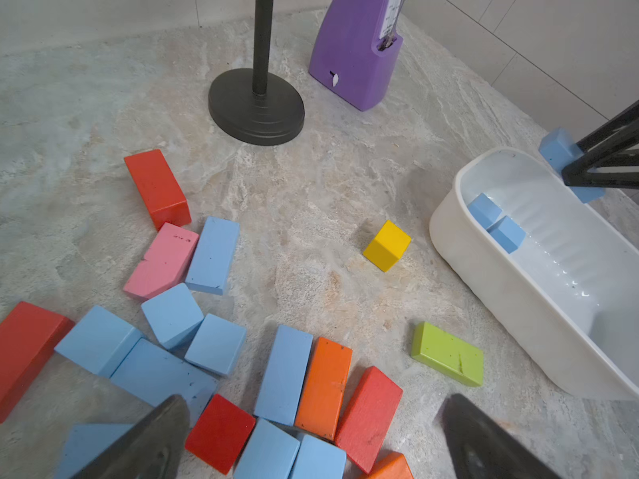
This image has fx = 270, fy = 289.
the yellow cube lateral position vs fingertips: Right by 64 mm
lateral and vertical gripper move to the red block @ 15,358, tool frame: Left by 175 mm / down by 34 mm
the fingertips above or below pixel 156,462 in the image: Above
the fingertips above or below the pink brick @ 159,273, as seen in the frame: Below
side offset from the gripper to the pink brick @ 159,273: Left by 116 mm
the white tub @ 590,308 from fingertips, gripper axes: Right by 316 mm / down by 107 mm / forward by 185 mm
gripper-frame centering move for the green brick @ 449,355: Right by 110 mm / down by 86 mm
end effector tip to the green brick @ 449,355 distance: 172 mm
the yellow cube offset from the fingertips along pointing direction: 155 mm
